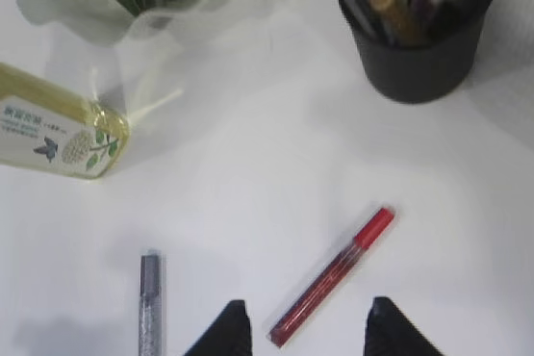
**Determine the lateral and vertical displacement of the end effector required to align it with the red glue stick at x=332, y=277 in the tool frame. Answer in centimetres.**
2.2 to the right / 10.8 down

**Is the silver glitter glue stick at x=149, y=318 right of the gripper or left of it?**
left

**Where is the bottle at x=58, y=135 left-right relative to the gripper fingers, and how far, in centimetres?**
16.5 to the left

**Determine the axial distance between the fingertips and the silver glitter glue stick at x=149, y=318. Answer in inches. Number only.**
8.0

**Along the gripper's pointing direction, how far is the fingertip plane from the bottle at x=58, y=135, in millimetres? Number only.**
224

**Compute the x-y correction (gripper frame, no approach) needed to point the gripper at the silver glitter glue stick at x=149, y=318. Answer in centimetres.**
11.7 to the left / 15.3 down

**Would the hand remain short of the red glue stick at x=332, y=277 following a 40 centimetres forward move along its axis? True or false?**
False.

